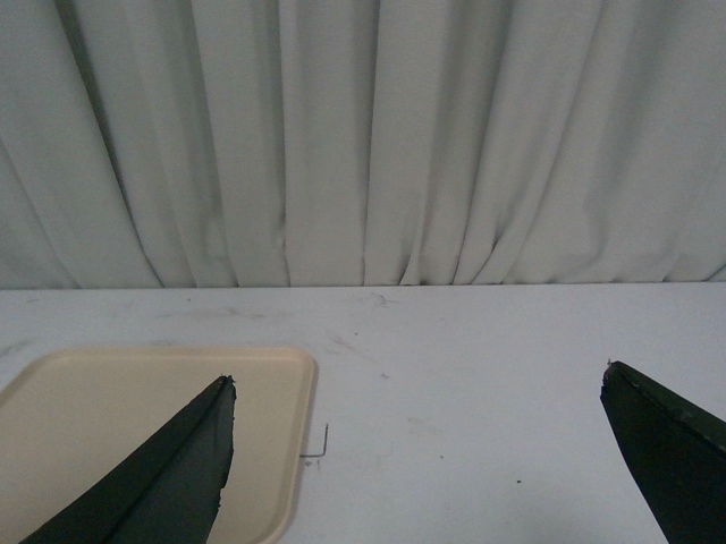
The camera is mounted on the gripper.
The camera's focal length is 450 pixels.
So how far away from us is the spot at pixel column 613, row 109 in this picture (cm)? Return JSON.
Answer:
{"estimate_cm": 49.3}
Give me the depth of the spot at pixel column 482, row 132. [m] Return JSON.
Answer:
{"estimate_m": 0.507}
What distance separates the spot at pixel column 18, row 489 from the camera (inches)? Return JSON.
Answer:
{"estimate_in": 14.5}
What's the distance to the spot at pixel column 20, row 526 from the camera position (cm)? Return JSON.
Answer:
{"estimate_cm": 34.3}
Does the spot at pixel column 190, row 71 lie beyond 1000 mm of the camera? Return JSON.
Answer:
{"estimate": false}
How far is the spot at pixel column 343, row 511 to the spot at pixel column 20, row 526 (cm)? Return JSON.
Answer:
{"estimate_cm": 24.6}
